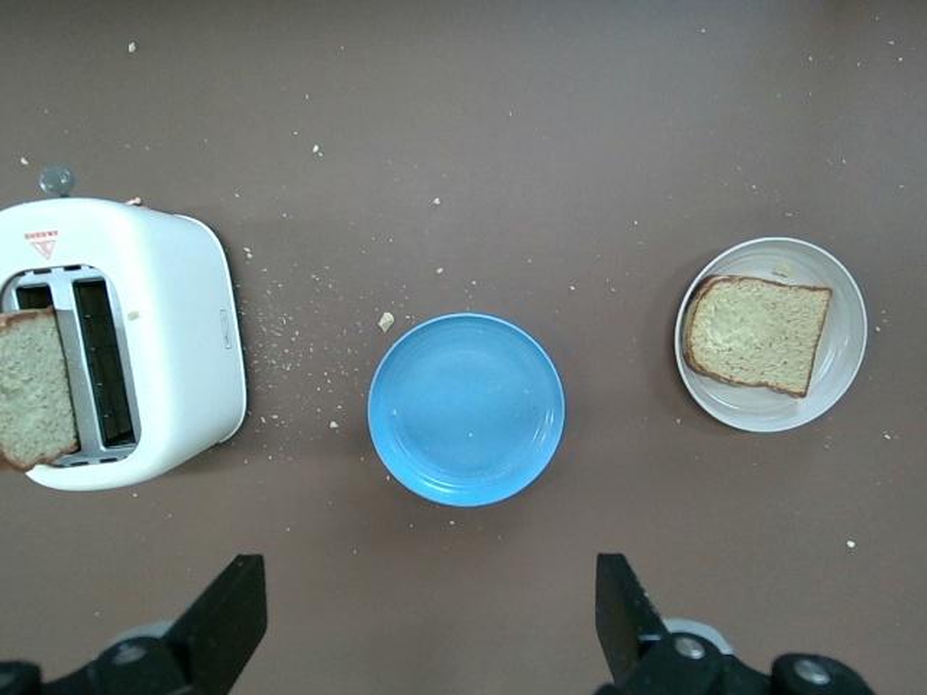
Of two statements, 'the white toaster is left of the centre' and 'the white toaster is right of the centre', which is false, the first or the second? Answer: the second
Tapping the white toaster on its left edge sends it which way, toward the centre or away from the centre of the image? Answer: toward the centre
